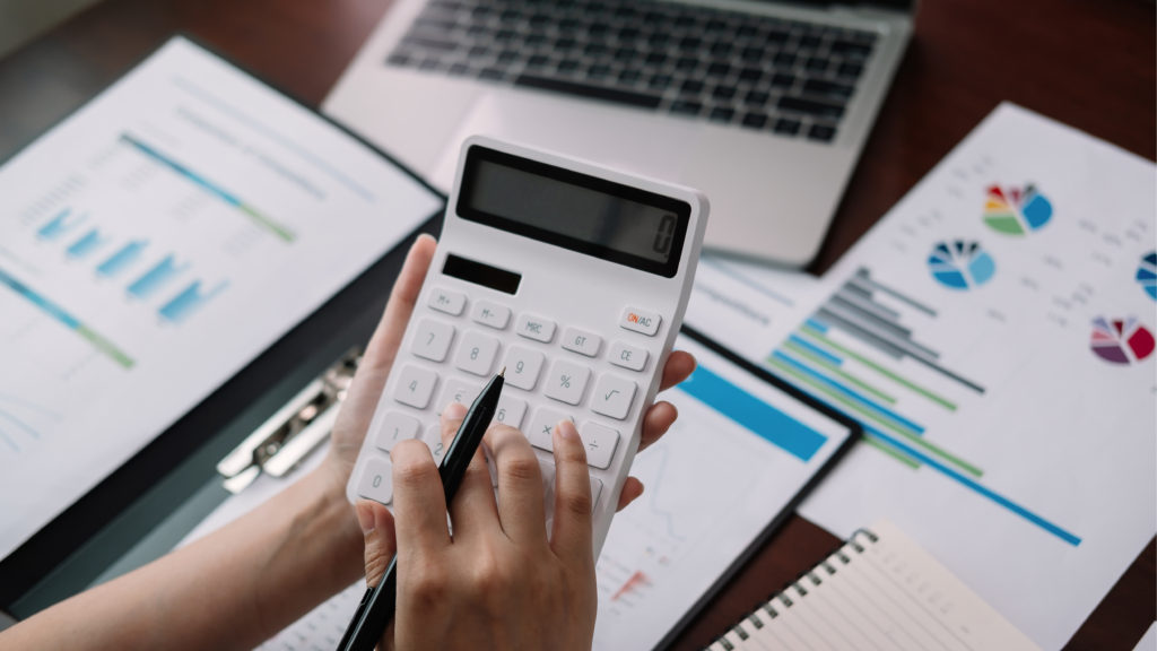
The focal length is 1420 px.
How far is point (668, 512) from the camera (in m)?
0.686
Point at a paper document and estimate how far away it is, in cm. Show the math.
Pixel: (704, 496)
Endpoints: (601, 649), (775, 389)
Size in pixels = sqrt((775 - 601)^2 + (649 - 389)^2) = 313 px
Real size ≈ 15.1 cm
Distance = focal length * real size / size in pixels = 1420 * 15.1 / 313 = 68.5 cm
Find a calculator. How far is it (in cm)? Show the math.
Pixel: (544, 311)
Endpoints: (388, 505), (634, 179)
Size in pixels = sqrt((634 - 388)^2 + (505 - 179)^2) = 408 px
Real size ≈ 18.6 cm
Distance = focal length * real size / size in pixels = 1420 * 18.6 / 408 = 64.7 cm
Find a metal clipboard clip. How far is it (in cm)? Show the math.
Pixel: (290, 428)
Endpoints: (226, 489), (362, 355)
Size in pixels = sqrt((362 - 226)^2 + (489 - 355)^2) = 191 px
Real size ≈ 9.8 cm
Distance = focal length * real size / size in pixels = 1420 * 9.8 / 191 = 72.9 cm
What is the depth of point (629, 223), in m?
0.647
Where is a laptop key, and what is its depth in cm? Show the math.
Pixel: (589, 90)
Endpoints: (515, 78), (659, 102)
Size in pixels = sqrt((659 - 515)^2 + (102 - 78)^2) = 146 px
Real size ≈ 8.6 cm
Distance = focal length * real size / size in pixels = 1420 * 8.6 / 146 = 83.6 cm
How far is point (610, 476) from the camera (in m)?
0.620
